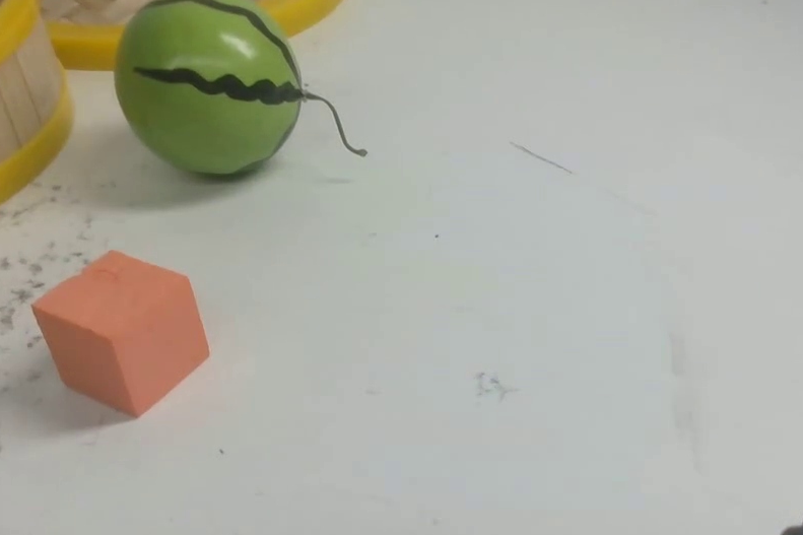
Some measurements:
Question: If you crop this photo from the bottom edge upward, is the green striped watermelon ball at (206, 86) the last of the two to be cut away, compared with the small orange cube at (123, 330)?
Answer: yes

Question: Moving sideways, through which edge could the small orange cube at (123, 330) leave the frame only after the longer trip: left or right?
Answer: right

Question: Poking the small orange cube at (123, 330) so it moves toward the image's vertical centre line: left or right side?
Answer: left

